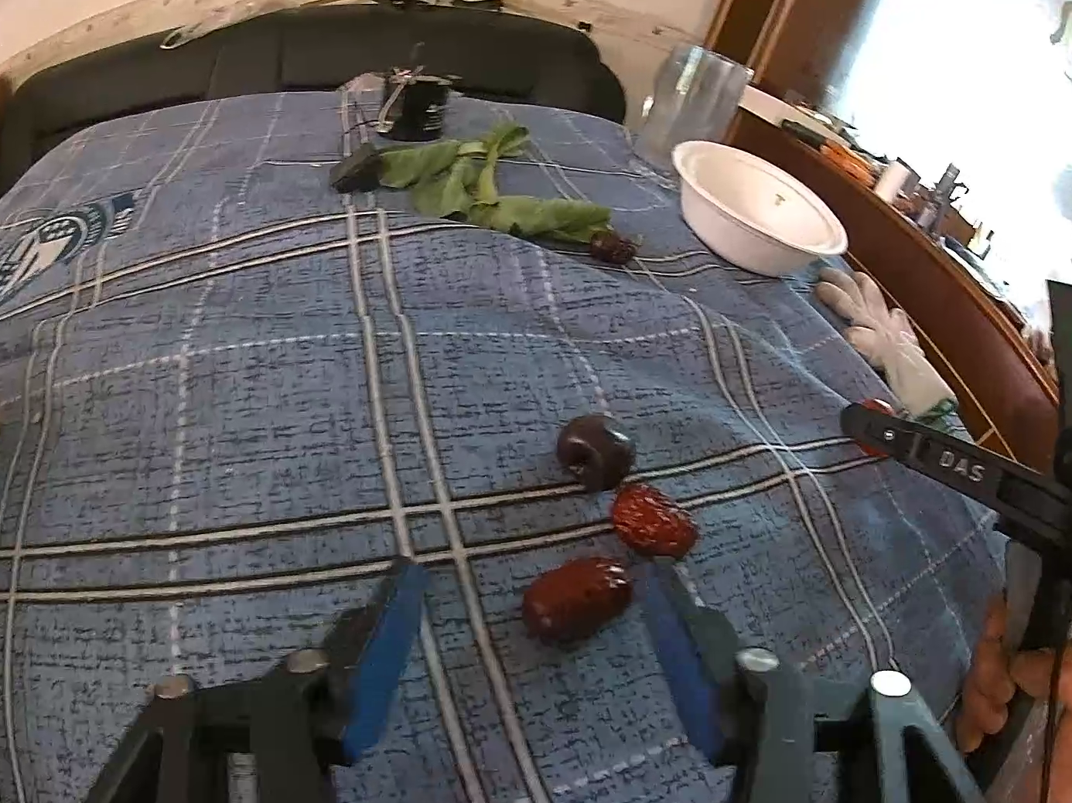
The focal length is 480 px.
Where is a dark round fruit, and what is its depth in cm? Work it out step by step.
Position in the image: (595, 451)
Edge pixels: (567, 422), (624, 479)
Apparent size = √((624 − 567)² + (479 − 422)²) = 81 px
Actual size ≈ 2.6 cm
Distance from the camera = focal length × actual size ÷ apparent size = 480 × 2.6 ÷ 81 = 15.4 cm
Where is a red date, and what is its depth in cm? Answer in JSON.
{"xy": [575, 609], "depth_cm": 11.6}
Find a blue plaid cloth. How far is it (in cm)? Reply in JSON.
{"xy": [225, 402], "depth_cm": 13.6}
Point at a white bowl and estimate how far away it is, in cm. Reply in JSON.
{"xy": [759, 207], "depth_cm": 33.7}
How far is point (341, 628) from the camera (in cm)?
8.4
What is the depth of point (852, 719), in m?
0.054
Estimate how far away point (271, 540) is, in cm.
11.6
